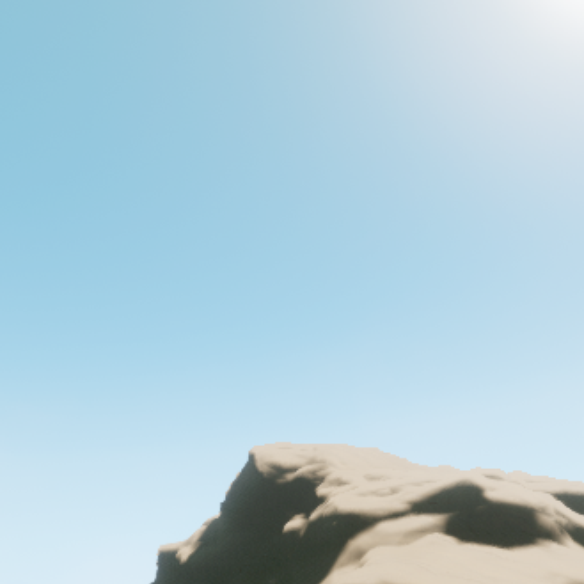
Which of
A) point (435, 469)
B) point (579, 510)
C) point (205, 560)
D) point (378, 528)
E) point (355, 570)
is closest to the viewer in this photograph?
point (355, 570)

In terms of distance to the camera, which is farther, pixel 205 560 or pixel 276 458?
pixel 276 458

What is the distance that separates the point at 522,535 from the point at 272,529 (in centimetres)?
1788

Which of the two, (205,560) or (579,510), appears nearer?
(579,510)

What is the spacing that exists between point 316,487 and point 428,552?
15.2 meters

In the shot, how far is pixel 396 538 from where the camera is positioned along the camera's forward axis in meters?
30.8

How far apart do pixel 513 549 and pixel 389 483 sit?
1084 centimetres

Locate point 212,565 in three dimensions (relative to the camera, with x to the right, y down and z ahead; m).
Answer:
(-6.29, 21.67, 41.69)

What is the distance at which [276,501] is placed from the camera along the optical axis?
43041mm

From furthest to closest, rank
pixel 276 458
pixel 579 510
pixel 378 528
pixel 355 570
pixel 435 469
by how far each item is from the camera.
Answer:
pixel 435 469 > pixel 276 458 > pixel 579 510 > pixel 378 528 > pixel 355 570

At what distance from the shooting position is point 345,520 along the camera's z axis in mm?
34412

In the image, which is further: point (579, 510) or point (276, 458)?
point (276, 458)

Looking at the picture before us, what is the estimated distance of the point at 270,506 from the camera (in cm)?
4254

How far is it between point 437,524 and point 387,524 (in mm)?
2998

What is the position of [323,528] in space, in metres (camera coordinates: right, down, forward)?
(2.02, 15.51, 35.11)

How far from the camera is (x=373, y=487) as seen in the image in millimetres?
37988

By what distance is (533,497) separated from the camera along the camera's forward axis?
103 feet

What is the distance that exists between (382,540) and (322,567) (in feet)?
13.1

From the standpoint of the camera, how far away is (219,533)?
46958 millimetres

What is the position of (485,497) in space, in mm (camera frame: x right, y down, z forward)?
(11063, 12113, 31990)

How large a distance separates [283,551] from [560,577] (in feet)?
60.2

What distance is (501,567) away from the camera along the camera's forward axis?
2621cm

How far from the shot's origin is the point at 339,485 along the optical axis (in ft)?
133
